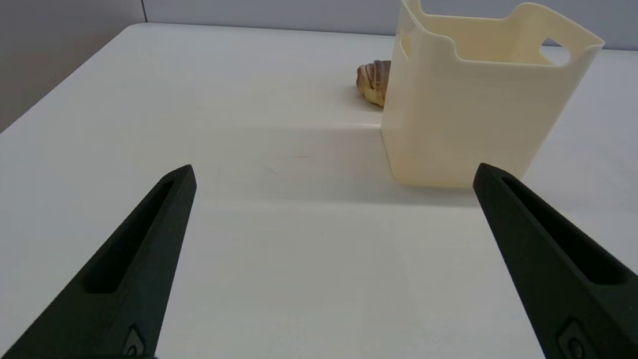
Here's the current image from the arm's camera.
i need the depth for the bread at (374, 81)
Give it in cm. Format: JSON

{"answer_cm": 39.7}

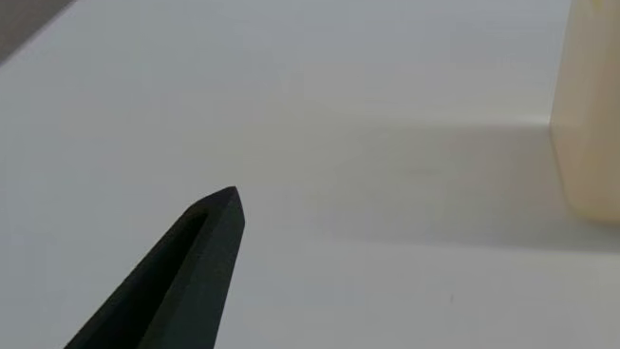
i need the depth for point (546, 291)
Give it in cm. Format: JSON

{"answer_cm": 25.7}

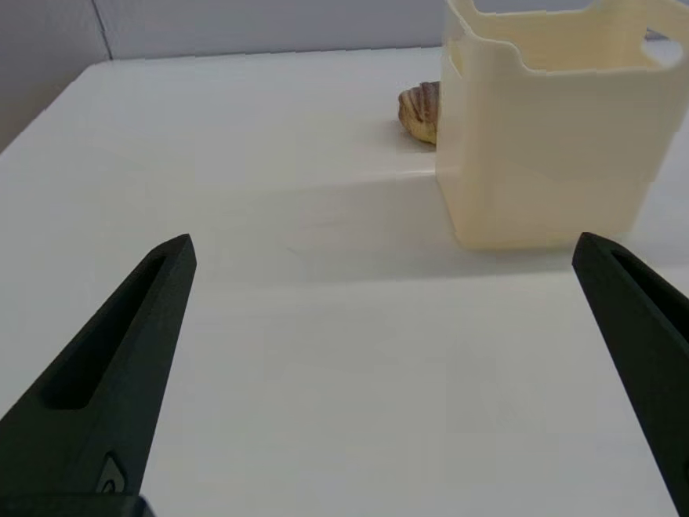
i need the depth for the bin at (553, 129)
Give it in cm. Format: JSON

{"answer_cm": 25.4}

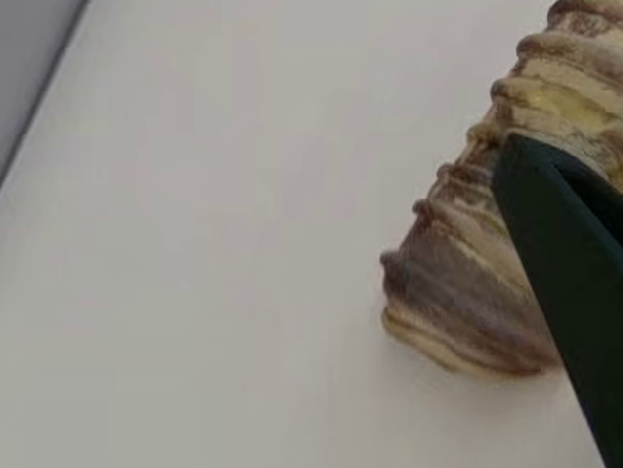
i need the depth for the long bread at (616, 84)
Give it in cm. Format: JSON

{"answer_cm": 30.8}

